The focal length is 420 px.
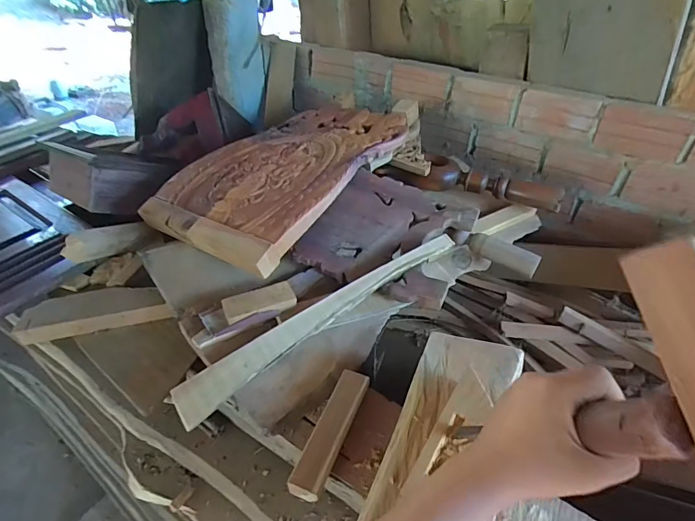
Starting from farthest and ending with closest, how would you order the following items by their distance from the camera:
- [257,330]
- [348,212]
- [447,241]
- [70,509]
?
[70,509]
[348,212]
[447,241]
[257,330]

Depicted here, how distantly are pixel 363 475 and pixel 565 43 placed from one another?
98.3 centimetres

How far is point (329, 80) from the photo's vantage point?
1.326 metres

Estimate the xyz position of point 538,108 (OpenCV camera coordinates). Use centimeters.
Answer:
(45.7, -36.3, 100.3)

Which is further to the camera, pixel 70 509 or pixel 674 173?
pixel 70 509

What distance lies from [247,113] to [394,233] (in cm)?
81.6

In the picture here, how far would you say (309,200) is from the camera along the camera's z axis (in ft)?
2.428

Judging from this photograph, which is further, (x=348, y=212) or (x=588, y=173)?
(x=588, y=173)

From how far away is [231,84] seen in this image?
1310 mm

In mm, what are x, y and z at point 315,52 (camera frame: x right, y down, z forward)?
(-101, -651, 1314)

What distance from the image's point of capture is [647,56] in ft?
2.855

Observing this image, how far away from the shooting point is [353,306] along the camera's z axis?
674mm

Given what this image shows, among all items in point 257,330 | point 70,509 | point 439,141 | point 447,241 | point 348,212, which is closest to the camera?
point 257,330

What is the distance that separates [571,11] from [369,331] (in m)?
0.799

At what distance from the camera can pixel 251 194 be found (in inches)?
30.68

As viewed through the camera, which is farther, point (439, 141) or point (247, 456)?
point (439, 141)

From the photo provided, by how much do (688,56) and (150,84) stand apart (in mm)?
1334

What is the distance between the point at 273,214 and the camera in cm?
73.0

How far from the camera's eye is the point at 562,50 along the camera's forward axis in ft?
3.140

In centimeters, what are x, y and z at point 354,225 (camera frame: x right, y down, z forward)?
(1.4, -6.8, 80.8)

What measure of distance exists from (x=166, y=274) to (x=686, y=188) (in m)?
1.075

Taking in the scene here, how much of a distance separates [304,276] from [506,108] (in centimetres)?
69.2

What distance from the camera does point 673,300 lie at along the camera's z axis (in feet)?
0.720
